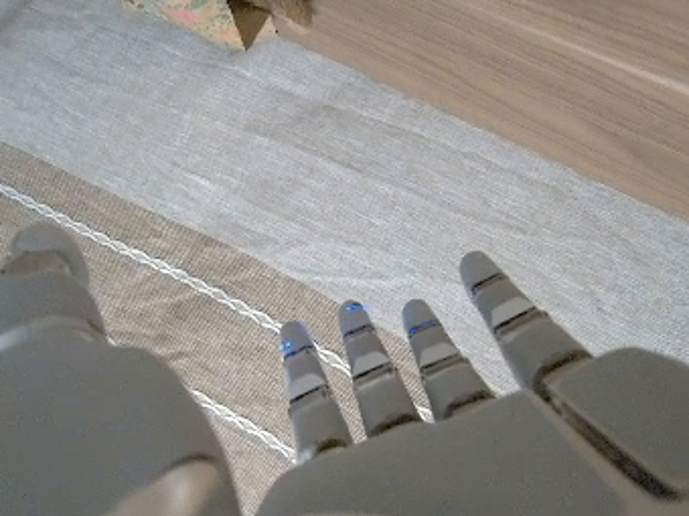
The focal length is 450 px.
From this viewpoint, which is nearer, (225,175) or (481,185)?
(481,185)

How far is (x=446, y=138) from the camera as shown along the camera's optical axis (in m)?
0.51

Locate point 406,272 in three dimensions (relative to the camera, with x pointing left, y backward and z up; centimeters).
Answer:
(-6.6, -49.0, -1.6)

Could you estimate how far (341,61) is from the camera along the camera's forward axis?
54.5 centimetres

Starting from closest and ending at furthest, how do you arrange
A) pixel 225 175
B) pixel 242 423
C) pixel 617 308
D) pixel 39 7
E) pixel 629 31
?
pixel 629 31
pixel 617 308
pixel 242 423
pixel 225 175
pixel 39 7

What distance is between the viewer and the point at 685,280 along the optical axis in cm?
43.7

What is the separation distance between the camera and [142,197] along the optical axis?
0.57 m

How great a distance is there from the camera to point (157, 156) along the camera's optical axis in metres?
0.57

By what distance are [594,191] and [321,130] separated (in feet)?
0.98

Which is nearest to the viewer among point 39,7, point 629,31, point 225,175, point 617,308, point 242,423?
point 629,31

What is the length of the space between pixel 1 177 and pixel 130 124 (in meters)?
0.20

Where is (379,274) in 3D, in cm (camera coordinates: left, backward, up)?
(-3.8, -49.5, -1.8)

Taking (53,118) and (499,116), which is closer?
(499,116)

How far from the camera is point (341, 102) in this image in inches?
21.37

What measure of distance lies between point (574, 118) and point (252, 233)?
1.120ft

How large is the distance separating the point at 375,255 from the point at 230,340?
0.19 meters

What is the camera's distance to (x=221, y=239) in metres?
0.54

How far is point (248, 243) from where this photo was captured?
532 millimetres

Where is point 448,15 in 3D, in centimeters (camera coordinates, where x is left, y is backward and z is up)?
(-8.1, -37.6, 17.2)

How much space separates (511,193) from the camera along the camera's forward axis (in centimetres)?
48.5

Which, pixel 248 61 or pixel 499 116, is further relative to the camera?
pixel 248 61

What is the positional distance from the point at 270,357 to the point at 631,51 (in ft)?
1.31

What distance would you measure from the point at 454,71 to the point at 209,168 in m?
0.30
